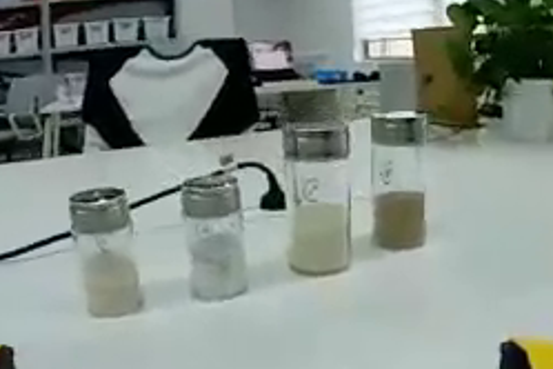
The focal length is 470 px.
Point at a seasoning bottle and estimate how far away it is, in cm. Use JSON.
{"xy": [318, 147], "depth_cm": 35.9}
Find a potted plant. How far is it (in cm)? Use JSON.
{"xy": [529, 43], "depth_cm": 81.4}
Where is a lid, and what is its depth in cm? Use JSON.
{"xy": [96, 210], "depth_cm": 30.5}
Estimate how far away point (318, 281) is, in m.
0.369
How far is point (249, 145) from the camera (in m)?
1.024
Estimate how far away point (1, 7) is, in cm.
435.0
